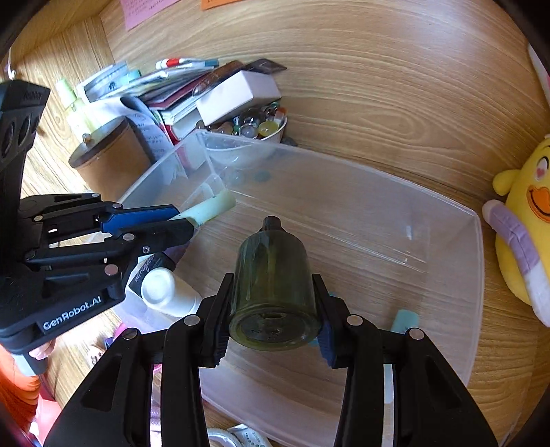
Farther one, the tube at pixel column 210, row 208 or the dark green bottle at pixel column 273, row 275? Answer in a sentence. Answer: Of the pair the tube at pixel column 210, row 208 and the dark green bottle at pixel column 273, row 275, the one farther out is the tube.
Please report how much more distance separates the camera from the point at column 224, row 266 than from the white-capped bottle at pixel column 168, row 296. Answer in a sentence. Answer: From the camera, the point at column 224, row 266 is more distant than the white-capped bottle at pixel column 168, row 296 by 68 mm.
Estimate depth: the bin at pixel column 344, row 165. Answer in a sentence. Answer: The camera's distance to the bin at pixel column 344, row 165 comes out to 134 mm.
